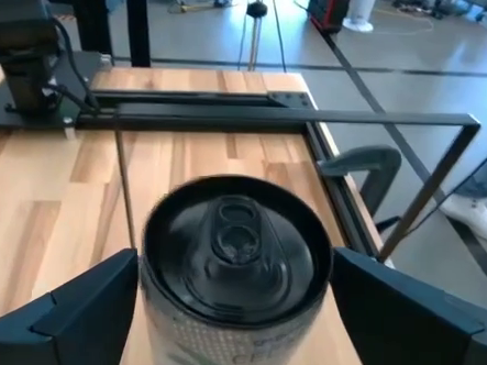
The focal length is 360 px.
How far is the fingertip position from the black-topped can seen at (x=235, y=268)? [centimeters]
1.5 centimeters
